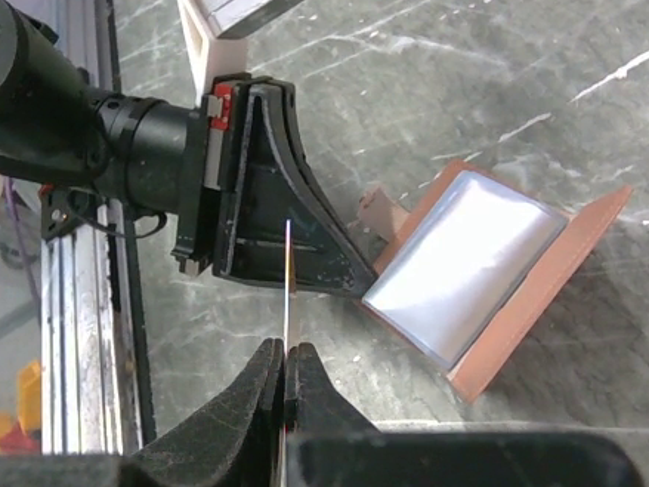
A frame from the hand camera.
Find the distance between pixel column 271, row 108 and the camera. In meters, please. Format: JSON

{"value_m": 0.275}

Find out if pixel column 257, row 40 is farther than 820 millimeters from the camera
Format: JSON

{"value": false}

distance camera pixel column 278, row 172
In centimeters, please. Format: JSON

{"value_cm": 28.8}

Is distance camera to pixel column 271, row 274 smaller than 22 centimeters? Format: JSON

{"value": false}

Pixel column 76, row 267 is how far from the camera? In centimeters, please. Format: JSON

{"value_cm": 51.9}

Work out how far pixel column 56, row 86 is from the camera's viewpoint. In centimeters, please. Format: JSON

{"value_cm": 25.2}

